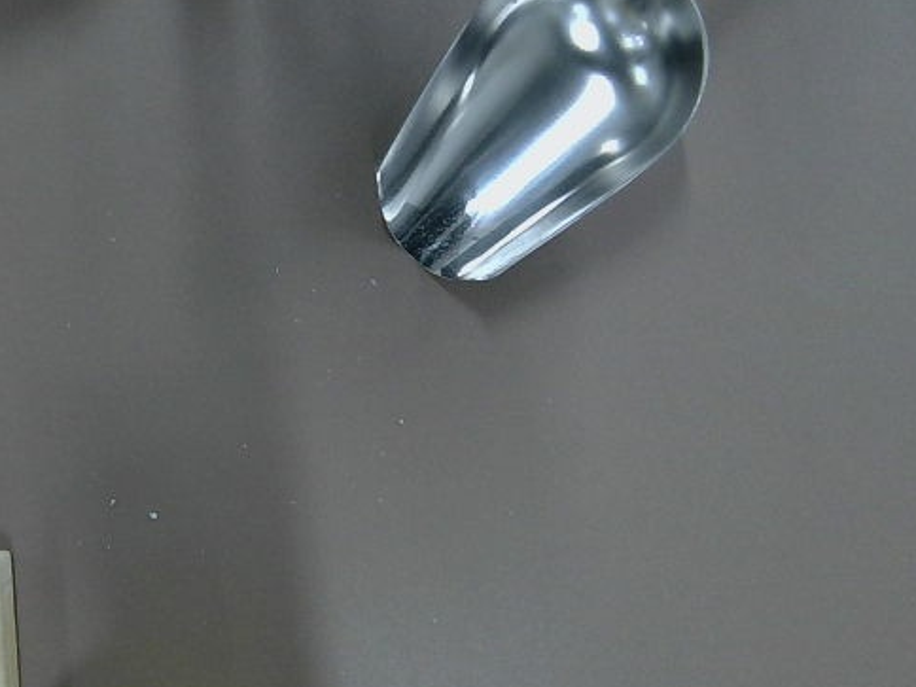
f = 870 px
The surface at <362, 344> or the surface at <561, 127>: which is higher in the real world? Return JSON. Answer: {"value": "surface at <561, 127>"}
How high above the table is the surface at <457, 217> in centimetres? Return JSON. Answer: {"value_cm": 1.5}
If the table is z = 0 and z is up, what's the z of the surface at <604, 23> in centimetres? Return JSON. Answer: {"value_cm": 3.1}
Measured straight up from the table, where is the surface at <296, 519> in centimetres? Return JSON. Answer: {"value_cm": 0.0}
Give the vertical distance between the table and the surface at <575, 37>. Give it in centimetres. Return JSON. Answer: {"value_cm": 2.9}
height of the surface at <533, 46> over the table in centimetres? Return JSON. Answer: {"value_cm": 2.9}
